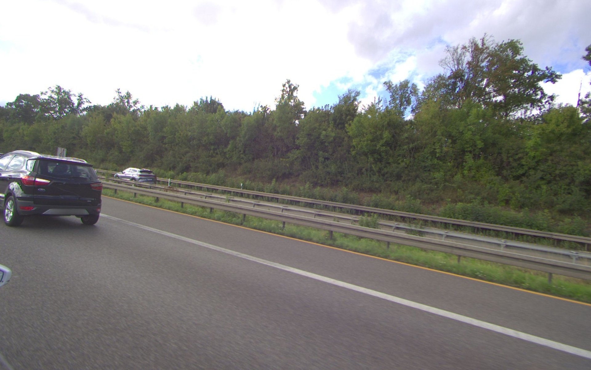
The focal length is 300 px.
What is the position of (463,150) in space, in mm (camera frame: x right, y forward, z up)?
(13965, 25521, 3441)

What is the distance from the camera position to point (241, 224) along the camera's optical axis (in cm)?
1233

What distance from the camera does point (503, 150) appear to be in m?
22.8

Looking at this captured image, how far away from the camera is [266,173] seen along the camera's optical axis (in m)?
30.9

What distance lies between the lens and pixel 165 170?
3983cm

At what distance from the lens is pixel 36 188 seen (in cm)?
592

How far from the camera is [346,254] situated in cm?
861

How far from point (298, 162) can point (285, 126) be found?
4106 mm

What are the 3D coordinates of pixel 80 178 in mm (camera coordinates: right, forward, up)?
(-4866, 6832, 324)

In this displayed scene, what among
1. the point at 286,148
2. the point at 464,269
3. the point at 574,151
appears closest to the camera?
the point at 464,269

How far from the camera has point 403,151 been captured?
2609 cm

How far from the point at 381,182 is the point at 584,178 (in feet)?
41.9

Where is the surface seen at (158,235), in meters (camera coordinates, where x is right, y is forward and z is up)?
(-3.55, 7.81, -1.04)

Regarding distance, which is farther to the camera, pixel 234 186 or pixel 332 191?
pixel 234 186

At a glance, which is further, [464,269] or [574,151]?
[574,151]

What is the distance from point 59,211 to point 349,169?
80.8ft

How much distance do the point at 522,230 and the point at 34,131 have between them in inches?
3366

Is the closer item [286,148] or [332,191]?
[332,191]

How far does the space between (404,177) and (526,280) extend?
1777cm

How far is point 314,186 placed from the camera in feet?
93.5

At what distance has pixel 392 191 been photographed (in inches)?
989

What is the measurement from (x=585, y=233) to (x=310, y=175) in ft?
62.8

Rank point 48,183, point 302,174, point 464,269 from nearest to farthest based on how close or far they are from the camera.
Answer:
point 48,183 → point 464,269 → point 302,174
